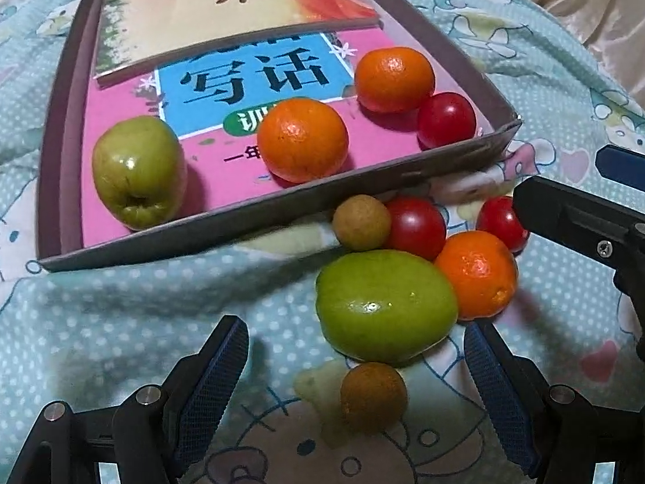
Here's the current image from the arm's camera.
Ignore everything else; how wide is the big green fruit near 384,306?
5.2 centimetres
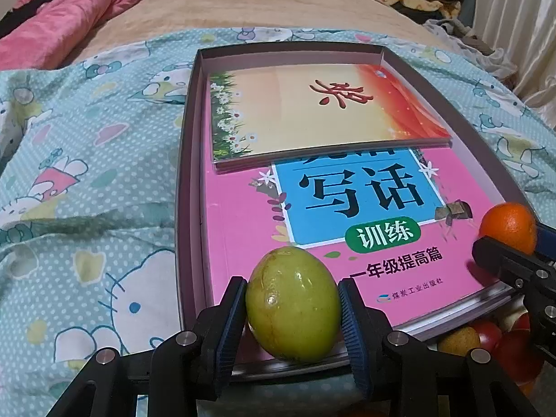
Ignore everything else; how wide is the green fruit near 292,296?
3.5 centimetres
